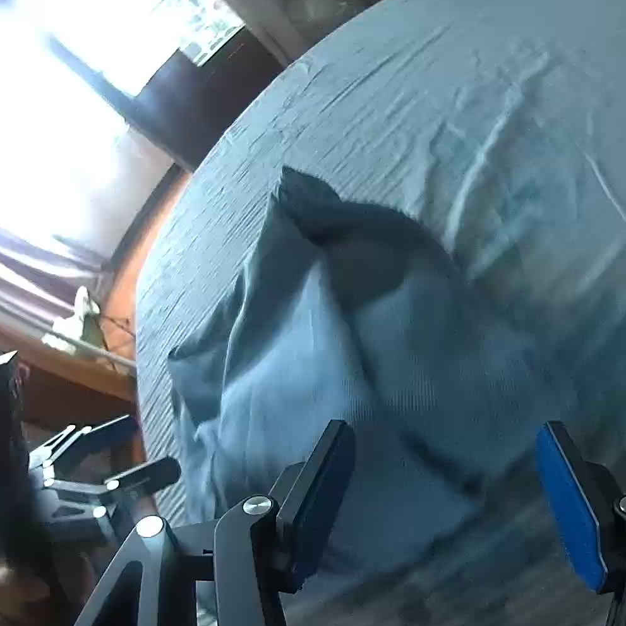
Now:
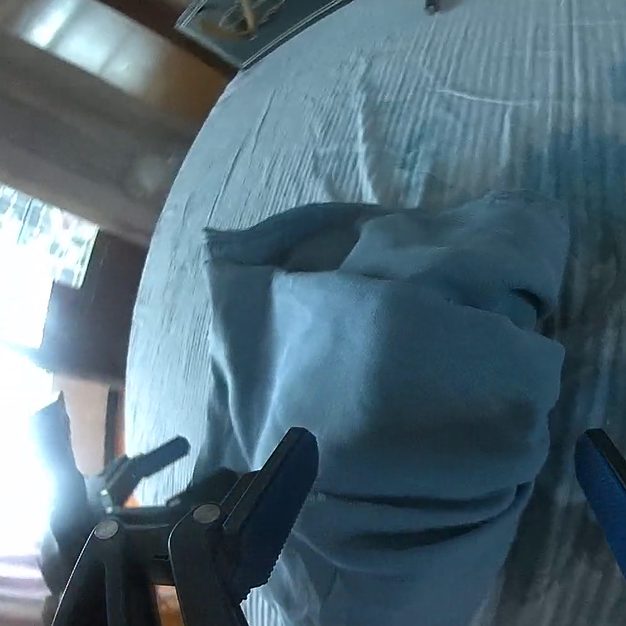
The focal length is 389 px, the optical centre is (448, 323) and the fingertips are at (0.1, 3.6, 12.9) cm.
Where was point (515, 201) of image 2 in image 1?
[535, 375]
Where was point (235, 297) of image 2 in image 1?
[277, 254]
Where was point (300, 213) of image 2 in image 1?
[370, 214]
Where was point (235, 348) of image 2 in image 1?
[253, 300]
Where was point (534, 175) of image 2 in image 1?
[594, 325]
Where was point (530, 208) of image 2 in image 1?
[540, 393]
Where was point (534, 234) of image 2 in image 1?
[519, 423]
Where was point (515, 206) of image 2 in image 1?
[529, 382]
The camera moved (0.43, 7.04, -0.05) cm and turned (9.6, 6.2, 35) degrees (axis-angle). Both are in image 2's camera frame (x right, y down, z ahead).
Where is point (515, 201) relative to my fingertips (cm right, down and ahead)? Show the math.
Same point in image 1: (535, 375)
Lens distortion: small
Corrected for the turn = (535, 375) rotated by (-9.6, -6.2, -35) degrees = (529, 389)
Disparity in y = 389 − 201 = 188 px
Pixels from centre = 389 − 323 = 66 px
Depth = (focal length × move down − pixels from centre × move ahead) / disparity = (389 × 7.04 − 66 × (-0.05)) / 188 = (2738.56 − (-3.3)) / 188 = 2741.86 / 188 = 14.6 cm
Right of the camera ≈ 2.6 cm
Down from the camera ≈ -4.8 cm
From the fingertips = (right, down, depth) − fingertips = (2.6, -4.8, 14.6) − (0.1, 3.6, 12.9) = (2.5, -8.4, 1.7) cm
Is that point where the fingertips would close? no
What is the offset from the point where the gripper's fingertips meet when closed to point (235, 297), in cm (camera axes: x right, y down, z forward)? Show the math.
Same point in image 1: (277, 254)
Lens distortion: noticeable, but triangulation still works here
Corrected for the turn = (277, 254) rotated by (-9.6, -6.2, -35) degrees = (235, 444)
Disparity in y = 444 − 297 = 147 px
Pixels from centre = 444 − 323 = 121 px
Depth = (focal length × move down − pixels from centre × move ahead) / disparity = (389 × 7.04 − 121 × (-0.05)) / 147 = (2738.56 − (-6.05)) / 147 = 2744.61 / 147 = 18.7 cm
Right of the camera ≈ -11.5 cm
Down from the camera ≈ -1.4 cm
From the fingertips = (right, down, depth) − fingertips = (-11.5, -1.4, 18.7) − (0.1, 3.6, 12.9) = (-11.6, -5.0, 5.8) cm
Is that point where the fingertips would close? no
